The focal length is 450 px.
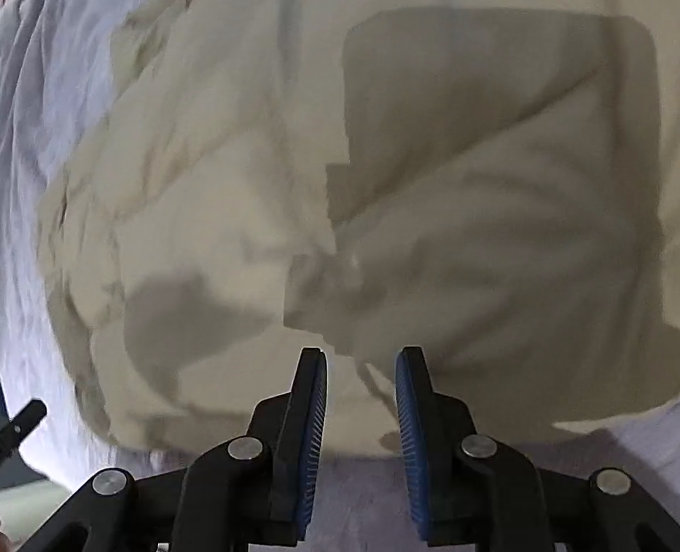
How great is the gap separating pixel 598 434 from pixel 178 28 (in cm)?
32.6

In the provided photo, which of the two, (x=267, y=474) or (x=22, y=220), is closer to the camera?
(x=267, y=474)

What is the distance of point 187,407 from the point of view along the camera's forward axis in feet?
0.841

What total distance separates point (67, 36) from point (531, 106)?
711 mm

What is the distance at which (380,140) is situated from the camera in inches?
7.18

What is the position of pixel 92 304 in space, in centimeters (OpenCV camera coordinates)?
(-21.0, 2.6, 34.2)

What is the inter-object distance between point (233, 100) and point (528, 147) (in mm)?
160

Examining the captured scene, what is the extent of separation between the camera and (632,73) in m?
0.122

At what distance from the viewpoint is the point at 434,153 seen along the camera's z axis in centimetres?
16.9

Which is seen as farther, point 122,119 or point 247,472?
point 122,119

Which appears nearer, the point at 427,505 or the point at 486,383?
the point at 427,505

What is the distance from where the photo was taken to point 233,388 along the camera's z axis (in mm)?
228

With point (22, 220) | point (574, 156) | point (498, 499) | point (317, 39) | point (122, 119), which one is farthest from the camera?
point (22, 220)

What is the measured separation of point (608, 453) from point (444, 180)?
0.119 metres

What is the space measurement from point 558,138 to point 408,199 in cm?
6.3

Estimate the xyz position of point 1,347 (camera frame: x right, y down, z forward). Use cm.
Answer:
(-68.5, 15.3, 71.6)

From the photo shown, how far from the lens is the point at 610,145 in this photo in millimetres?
128

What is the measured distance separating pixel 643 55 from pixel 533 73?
0.043 m

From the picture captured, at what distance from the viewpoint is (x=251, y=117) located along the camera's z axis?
0.740 feet

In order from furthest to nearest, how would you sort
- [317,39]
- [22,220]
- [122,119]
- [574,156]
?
[22,220], [122,119], [317,39], [574,156]

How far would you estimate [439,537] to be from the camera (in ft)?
0.230

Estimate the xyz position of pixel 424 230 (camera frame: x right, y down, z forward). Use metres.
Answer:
(0.031, -0.017, 0.165)

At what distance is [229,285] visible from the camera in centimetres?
23.4
